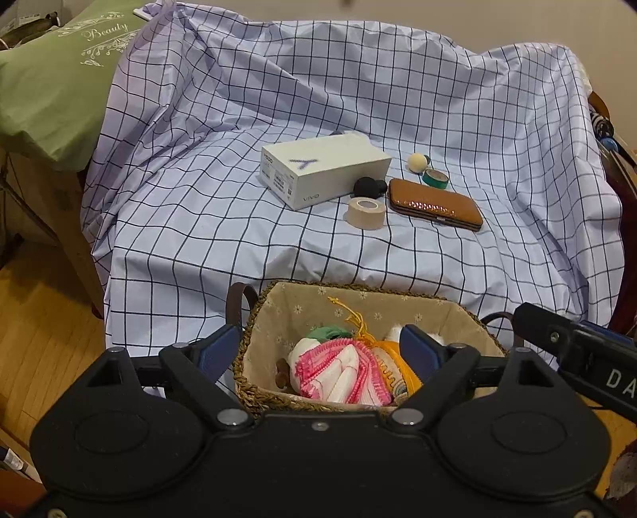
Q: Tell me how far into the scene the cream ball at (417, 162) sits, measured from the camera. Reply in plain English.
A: I'd say 51.5 cm.
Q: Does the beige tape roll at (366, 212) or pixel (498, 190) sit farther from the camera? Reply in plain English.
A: Pixel (498, 190) is farther.
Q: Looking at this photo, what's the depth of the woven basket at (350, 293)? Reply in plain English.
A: Looks like 33.0 cm.
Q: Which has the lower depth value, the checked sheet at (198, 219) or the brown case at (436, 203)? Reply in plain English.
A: The nearer one is the checked sheet.
